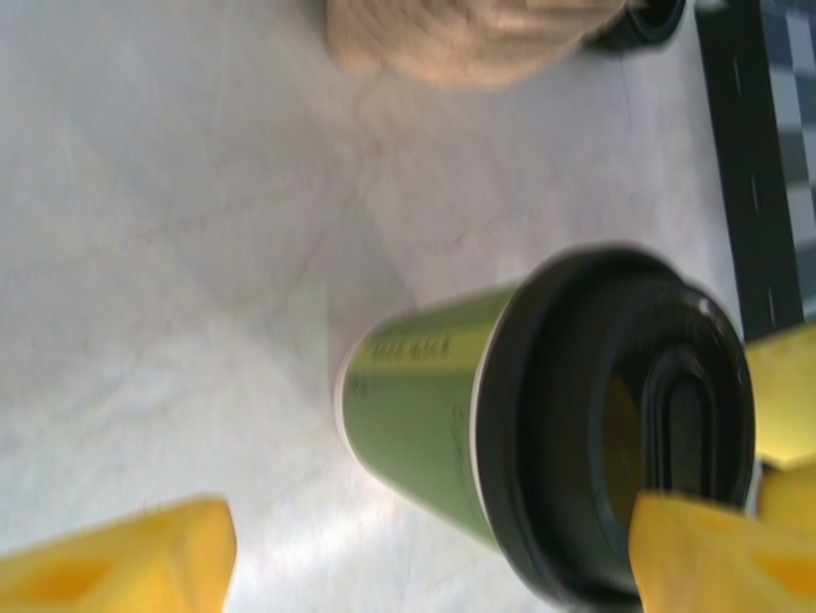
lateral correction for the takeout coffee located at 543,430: right by 22 millimetres
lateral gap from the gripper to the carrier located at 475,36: right by 14 millimetres
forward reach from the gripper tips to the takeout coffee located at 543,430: 17 millimetres
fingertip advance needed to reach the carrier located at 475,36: 108 millimetres
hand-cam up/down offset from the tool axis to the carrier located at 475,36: up by 80 millimetres
